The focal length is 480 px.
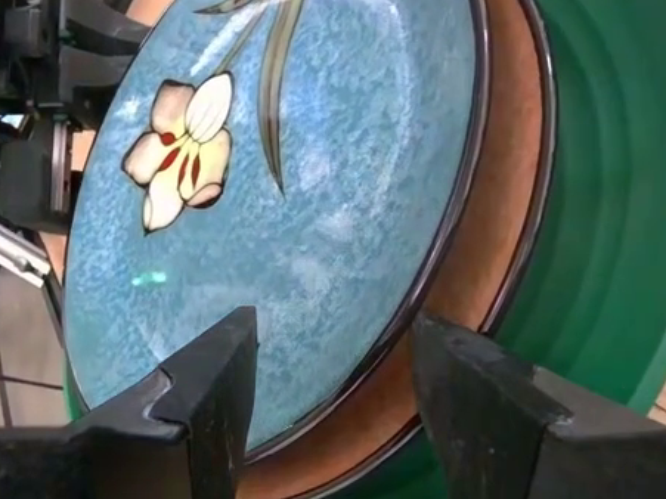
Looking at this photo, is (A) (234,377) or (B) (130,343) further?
(B) (130,343)

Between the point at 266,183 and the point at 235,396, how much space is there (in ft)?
0.33

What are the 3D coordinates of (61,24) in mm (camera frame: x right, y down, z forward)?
(-133, -110, 224)

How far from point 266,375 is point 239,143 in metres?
0.09

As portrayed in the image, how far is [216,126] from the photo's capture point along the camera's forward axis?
19.4 centimetres

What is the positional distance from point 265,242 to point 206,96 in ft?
0.27

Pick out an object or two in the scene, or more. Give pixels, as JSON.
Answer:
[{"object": "green plate", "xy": [631, 204]}]

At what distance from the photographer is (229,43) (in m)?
0.20

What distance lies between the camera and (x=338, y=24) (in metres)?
0.16

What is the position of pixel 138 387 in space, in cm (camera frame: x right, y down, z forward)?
(-2.8, 2.0, 6.7)

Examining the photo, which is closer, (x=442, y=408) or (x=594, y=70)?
(x=442, y=408)

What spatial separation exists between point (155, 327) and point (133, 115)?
108mm

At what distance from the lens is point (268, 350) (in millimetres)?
143

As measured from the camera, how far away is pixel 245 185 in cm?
17.5

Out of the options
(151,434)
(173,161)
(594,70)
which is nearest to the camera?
(151,434)

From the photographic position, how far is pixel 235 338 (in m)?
0.08

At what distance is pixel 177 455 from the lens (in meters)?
0.06

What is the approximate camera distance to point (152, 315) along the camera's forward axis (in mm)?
188
